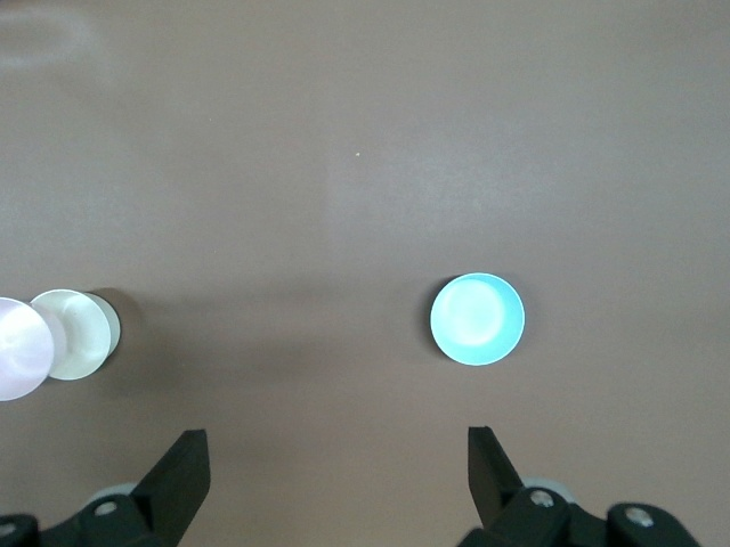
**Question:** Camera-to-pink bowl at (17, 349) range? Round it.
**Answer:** approx. 50 cm

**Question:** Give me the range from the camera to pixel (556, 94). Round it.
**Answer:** approx. 57 cm

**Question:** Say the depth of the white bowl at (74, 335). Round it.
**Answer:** approx. 58 cm

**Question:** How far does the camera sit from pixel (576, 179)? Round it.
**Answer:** approx. 58 cm

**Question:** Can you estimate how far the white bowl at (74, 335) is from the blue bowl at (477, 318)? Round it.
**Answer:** approx. 54 cm

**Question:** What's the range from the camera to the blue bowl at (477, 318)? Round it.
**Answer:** approx. 59 cm

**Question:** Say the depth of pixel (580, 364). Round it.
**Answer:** approx. 60 cm

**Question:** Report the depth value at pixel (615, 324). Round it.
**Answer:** approx. 60 cm

